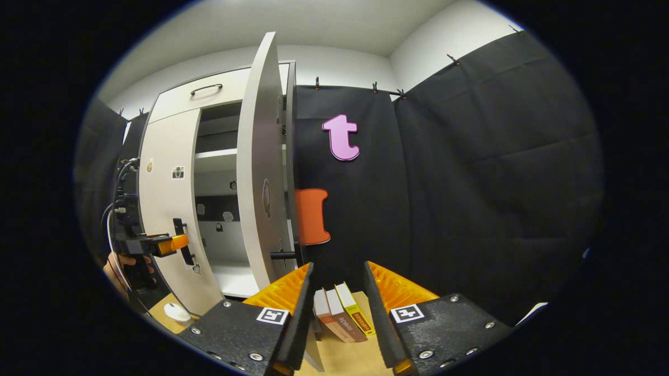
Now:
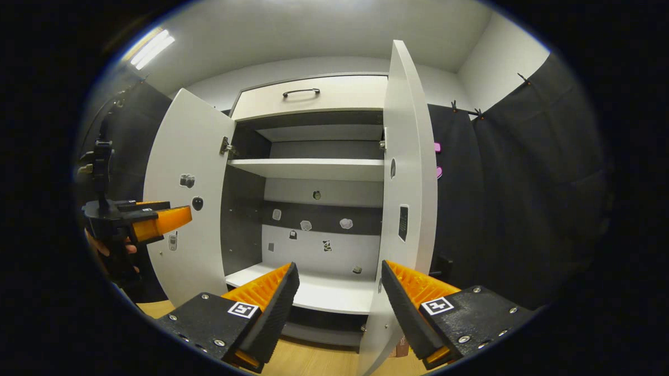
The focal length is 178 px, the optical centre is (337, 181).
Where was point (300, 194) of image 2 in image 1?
[218, 186]
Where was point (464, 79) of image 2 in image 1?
[394, 62]
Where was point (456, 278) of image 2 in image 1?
[391, 254]
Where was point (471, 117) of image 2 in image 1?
[393, 97]
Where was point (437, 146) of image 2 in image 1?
[351, 126]
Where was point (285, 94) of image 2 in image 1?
[193, 92]
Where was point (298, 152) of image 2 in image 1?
[212, 146]
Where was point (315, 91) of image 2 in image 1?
[218, 86]
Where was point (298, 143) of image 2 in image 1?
[212, 136]
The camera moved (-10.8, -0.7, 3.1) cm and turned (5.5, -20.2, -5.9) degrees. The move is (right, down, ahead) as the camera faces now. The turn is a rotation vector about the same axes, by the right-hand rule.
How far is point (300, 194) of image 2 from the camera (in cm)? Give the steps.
In image 1: (218, 186)
Lens distortion: too large to triangulate
Depth: about 76.2 cm
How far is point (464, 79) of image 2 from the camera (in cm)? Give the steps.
In image 1: (394, 62)
Lens distortion: too large to triangulate
Depth: about 140.5 cm
